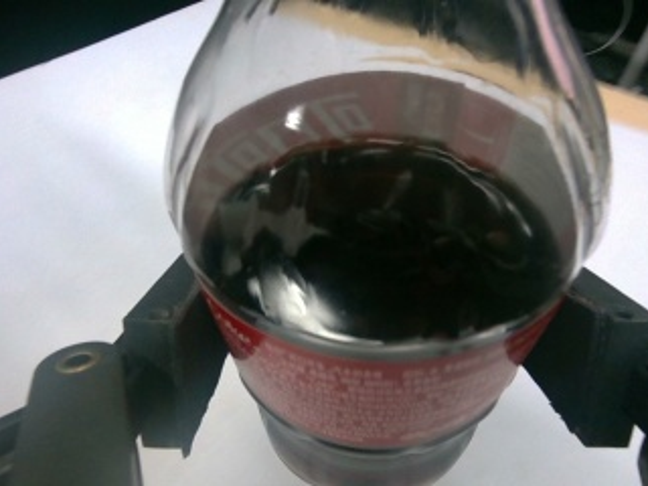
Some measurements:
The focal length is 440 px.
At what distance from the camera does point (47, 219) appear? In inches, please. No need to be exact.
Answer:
12 inches
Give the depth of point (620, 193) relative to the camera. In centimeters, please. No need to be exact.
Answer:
30 centimeters
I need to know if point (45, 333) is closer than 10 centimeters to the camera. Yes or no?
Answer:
no
